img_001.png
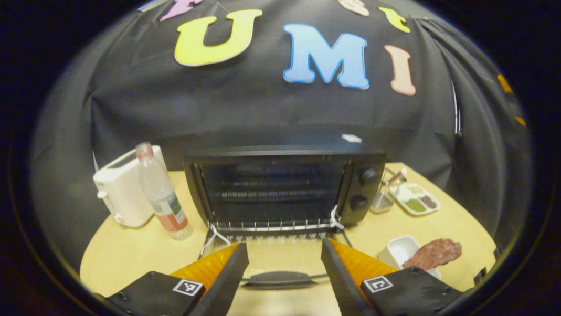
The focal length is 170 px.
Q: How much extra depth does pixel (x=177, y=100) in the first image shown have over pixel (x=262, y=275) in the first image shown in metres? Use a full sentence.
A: The range offset of pixel (x=177, y=100) in the first image shown beyond pixel (x=262, y=275) in the first image shown is 0.282 m.
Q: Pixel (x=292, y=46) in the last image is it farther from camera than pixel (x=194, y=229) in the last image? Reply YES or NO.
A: YES
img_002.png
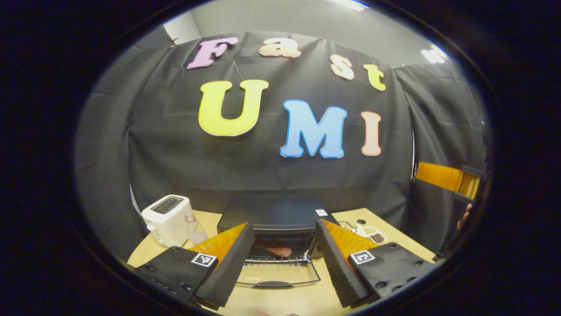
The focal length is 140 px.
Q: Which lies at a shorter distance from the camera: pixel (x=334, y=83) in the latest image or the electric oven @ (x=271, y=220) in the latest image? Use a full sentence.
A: Of pixel (x=334, y=83) in the latest image and the electric oven @ (x=271, y=220) in the latest image, the lower depth value goes to the electric oven @ (x=271, y=220) in the latest image.
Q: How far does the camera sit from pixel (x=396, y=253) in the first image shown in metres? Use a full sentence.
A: The estimated depth of pixel (x=396, y=253) in the first image shown from the camera is 0.219 m.
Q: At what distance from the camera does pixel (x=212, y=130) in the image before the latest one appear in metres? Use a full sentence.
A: Pixel (x=212, y=130) in the image before the latest one has a depth from the camera of 0.559 m.
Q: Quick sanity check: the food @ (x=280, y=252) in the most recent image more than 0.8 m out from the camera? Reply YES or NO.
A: NO
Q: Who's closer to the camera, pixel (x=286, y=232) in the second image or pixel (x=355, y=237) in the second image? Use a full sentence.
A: Of pixel (x=286, y=232) in the second image and pixel (x=355, y=237) in the second image, nearest the camera position is pixel (x=355, y=237) in the second image.
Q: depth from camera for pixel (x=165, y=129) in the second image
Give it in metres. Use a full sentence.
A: The range from the camera to pixel (x=165, y=129) in the second image is 0.523 m.
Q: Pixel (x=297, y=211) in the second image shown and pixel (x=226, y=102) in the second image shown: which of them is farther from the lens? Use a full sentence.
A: Between pixel (x=297, y=211) in the second image shown and pixel (x=226, y=102) in the second image shown, the object deeper in the scene is pixel (x=226, y=102) in the second image shown.
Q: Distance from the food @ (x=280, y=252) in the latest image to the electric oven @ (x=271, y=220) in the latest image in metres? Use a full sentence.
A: The real-world distance between the electric oven @ (x=271, y=220) in the latest image and the food @ (x=280, y=252) in the latest image is approximately 0.133 m.
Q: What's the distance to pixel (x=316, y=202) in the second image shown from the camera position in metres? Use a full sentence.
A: Measured from the camera, pixel (x=316, y=202) in the second image shown is 0.499 m away.
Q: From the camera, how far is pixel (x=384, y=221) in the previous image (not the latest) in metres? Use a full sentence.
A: Relative to the camera, pixel (x=384, y=221) in the previous image (not the latest) sits at a depth of 0.327 m.
